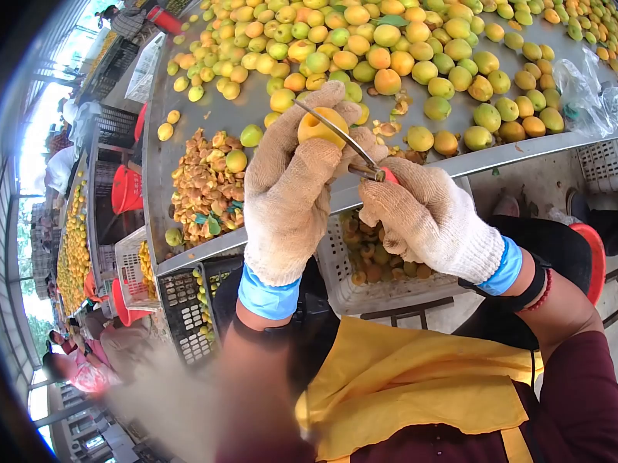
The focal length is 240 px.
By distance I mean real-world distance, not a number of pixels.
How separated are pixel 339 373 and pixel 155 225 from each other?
0.593 metres

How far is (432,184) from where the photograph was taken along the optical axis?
155 millimetres

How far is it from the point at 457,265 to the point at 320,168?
0.131 meters

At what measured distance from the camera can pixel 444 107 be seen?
28.1 centimetres

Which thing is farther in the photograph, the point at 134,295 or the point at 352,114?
the point at 134,295

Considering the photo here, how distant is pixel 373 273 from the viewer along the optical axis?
0.681m

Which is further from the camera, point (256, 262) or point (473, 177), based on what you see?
point (473, 177)

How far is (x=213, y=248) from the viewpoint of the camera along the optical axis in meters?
0.434

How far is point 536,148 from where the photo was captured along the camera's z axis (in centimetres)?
20.7

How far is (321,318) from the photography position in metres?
0.275

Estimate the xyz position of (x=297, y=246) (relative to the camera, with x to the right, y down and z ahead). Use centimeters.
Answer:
(-0.9, 1.2, 18.5)

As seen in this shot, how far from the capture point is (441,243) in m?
0.154

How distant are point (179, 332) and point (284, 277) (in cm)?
97.6

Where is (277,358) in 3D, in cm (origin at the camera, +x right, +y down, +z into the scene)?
(-3.9, 14.1, 23.8)

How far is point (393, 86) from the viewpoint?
0.312 meters

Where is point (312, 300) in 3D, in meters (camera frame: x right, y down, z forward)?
(0.003, 0.082, 0.275)

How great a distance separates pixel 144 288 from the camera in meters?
1.230

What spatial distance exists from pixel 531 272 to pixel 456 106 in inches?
13.15

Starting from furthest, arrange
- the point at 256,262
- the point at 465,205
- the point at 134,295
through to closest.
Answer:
the point at 134,295 → the point at 256,262 → the point at 465,205

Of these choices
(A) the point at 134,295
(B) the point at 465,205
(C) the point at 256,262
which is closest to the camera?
(B) the point at 465,205

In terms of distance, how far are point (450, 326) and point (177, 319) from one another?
111.6cm

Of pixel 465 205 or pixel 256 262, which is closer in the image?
pixel 465 205

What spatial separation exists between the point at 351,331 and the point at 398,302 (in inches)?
6.16
